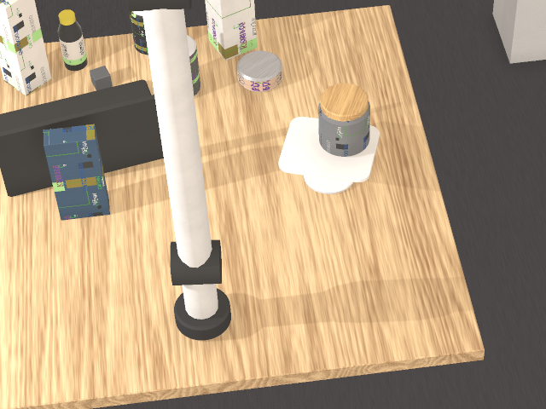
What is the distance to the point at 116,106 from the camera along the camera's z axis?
234.2 centimetres

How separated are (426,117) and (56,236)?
145.9 cm

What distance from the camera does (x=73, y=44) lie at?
2.638 meters

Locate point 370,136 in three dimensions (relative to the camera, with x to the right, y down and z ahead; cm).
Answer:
(17.0, -11.8, 243.8)

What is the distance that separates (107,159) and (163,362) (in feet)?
1.403

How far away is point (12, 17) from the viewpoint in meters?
2.507

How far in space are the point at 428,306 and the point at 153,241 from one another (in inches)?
19.01

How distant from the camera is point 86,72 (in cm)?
268.2

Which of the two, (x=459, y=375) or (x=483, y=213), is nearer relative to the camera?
(x=459, y=375)

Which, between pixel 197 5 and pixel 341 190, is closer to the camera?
pixel 341 190

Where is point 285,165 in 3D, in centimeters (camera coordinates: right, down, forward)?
(2.1, -6.7, 240.0)

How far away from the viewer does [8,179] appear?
7.948ft

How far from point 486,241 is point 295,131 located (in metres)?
1.017

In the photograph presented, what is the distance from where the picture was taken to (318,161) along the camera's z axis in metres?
2.403

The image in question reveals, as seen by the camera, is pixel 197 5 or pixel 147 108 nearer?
pixel 147 108

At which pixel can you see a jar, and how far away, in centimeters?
(344, 119), 233.8 centimeters

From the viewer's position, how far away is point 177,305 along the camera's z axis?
225.4 cm

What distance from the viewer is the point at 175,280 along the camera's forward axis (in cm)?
214.6

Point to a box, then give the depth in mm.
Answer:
(77, 171), 2347 mm
